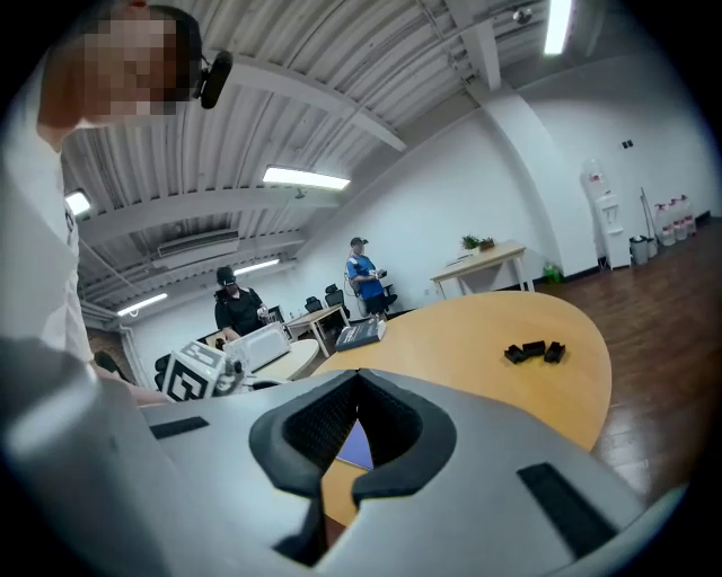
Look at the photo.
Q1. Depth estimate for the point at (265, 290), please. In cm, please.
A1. 479.4cm.

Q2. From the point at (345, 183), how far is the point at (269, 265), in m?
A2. 3.523m.

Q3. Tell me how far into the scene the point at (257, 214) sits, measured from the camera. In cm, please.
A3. 291.3cm.

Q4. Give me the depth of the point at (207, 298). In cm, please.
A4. 382.4cm.

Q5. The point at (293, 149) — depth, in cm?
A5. 183.9cm.

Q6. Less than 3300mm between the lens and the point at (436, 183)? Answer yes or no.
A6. Yes.

